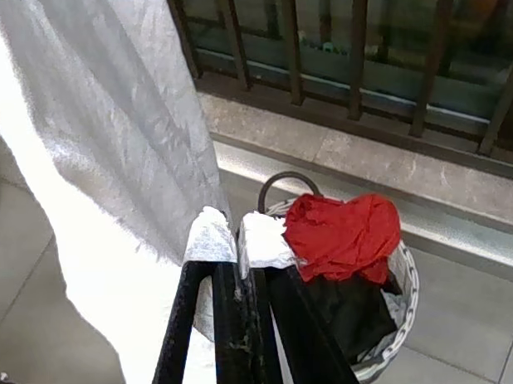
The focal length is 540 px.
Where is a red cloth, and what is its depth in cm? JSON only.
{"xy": [343, 233], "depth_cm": 93.9}
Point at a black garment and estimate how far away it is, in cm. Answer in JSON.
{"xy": [350, 303], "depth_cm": 94.1}
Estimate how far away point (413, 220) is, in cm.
112.3
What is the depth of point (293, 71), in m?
1.055
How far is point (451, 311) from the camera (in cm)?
113.7
